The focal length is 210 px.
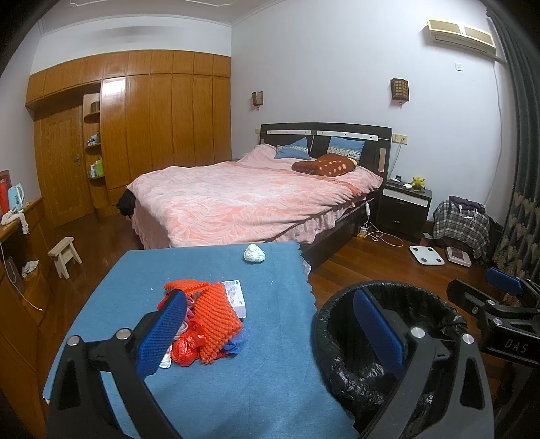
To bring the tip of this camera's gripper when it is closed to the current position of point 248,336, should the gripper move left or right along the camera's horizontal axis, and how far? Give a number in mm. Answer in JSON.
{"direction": "left", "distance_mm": 40}

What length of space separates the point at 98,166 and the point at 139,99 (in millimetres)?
1142

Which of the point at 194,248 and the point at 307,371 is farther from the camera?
the point at 194,248

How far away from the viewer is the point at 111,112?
1.881m

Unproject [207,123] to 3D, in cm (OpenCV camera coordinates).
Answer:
(-108.2, -182.0, 309.2)

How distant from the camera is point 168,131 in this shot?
2.665 meters

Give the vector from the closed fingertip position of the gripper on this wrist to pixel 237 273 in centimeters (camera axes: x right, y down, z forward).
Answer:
(-8.3, 7.7, 39.1)

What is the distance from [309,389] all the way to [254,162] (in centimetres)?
239.7

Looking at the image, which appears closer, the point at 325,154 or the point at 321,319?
the point at 321,319

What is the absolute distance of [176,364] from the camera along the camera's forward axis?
272 mm

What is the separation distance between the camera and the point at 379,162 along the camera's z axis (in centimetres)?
188.8

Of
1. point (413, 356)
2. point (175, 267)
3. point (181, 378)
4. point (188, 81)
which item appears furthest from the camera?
point (188, 81)

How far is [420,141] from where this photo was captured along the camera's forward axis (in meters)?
1.534

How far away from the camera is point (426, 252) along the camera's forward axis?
1.426m

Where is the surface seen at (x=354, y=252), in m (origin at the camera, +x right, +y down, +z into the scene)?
(0.656, 0.174, 1.521)

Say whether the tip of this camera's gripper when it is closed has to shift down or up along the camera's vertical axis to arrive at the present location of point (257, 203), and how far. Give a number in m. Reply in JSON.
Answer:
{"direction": "up", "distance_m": 0.164}

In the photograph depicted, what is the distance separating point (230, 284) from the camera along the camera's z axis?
43.5cm

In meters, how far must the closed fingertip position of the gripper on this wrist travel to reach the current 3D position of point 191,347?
0.235

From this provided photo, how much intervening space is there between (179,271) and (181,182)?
1122mm

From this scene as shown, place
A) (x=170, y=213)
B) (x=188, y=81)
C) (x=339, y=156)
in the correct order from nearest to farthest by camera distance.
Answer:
1. (x=170, y=213)
2. (x=339, y=156)
3. (x=188, y=81)

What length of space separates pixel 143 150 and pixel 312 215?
2.741 meters

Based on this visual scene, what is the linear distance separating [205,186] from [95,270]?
1.229 metres

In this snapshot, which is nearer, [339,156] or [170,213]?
[170,213]

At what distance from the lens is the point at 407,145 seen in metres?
1.650

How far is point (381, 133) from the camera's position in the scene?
1.785 meters

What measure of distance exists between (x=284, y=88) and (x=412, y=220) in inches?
93.13

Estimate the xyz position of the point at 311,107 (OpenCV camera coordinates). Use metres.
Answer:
(0.522, -1.576, 2.284)
